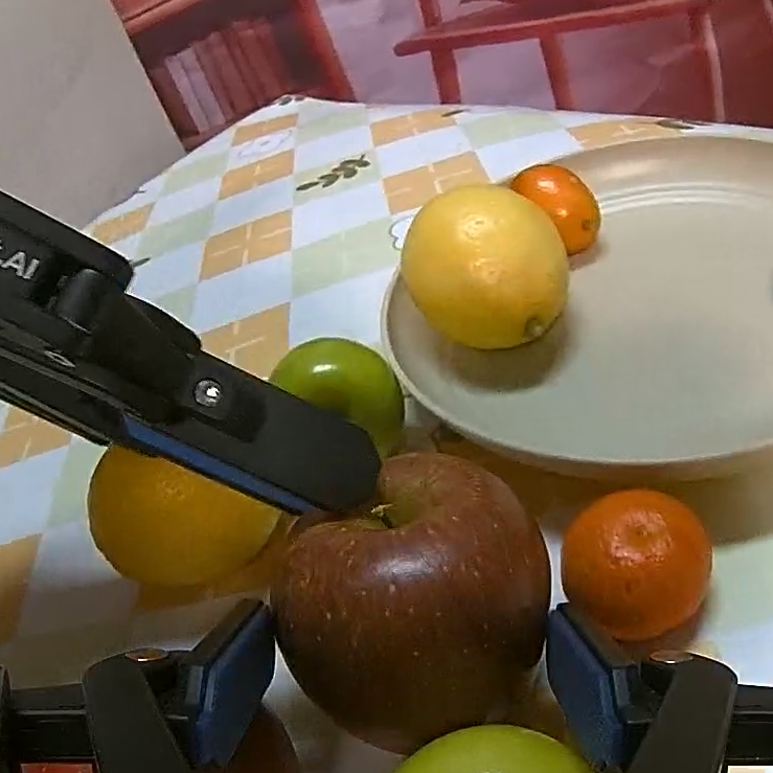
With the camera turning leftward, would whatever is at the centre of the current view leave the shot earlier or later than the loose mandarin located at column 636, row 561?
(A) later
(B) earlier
(A) later
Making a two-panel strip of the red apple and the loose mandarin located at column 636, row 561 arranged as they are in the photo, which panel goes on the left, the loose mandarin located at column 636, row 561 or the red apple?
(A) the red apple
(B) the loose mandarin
(A) the red apple
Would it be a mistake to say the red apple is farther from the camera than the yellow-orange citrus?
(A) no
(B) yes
(B) yes
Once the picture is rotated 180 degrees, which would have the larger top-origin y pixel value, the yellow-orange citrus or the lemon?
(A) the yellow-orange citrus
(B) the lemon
(B) the lemon
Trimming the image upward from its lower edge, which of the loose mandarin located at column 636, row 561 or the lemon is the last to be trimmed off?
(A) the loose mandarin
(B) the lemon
(B) the lemon
